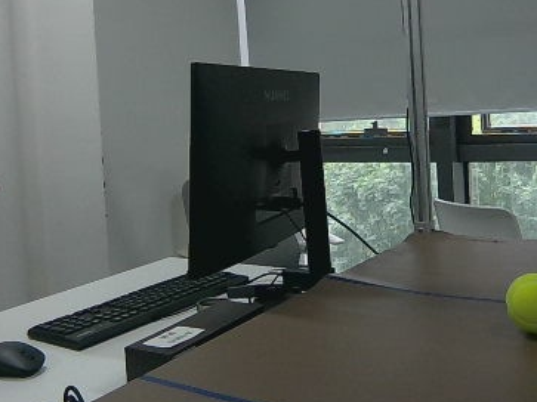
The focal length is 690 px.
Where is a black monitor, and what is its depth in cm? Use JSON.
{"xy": [258, 176], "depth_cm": 116.6}
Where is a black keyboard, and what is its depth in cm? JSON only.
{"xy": [83, 328], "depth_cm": 116.6}
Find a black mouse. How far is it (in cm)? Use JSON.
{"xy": [11, 358], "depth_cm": 102.4}
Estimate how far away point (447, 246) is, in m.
1.26
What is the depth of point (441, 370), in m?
0.71
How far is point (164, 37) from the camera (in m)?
2.57
